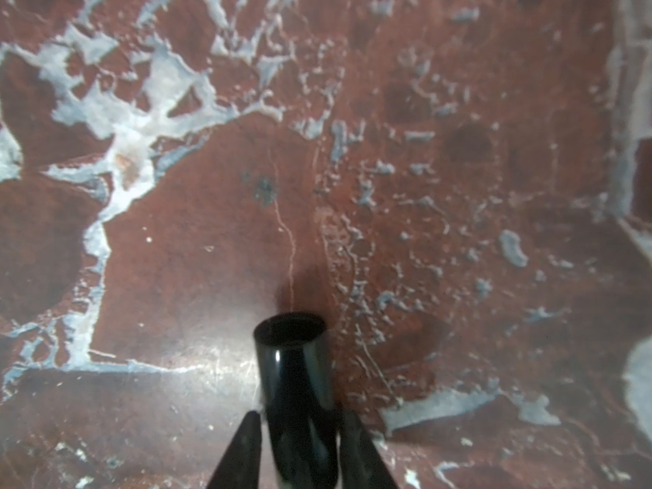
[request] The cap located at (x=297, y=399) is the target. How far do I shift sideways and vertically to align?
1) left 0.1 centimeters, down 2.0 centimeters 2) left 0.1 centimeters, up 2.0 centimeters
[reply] 2) left 0.1 centimeters, up 2.0 centimeters
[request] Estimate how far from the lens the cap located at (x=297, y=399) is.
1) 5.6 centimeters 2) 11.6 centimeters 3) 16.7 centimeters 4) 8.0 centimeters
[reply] 4) 8.0 centimeters
